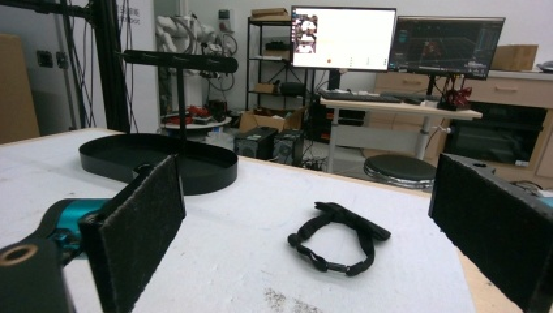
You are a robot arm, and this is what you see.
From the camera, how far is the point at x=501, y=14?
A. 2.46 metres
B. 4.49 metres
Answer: A.
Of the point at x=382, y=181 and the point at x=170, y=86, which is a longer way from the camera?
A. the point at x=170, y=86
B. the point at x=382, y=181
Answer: A.
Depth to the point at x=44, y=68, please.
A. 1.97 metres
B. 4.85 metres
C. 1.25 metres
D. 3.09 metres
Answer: A.
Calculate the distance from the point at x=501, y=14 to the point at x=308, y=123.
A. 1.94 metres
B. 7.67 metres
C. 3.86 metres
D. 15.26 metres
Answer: A.
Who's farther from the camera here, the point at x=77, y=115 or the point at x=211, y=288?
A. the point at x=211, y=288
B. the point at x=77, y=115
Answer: B.
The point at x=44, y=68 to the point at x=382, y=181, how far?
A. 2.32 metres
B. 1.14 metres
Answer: A.
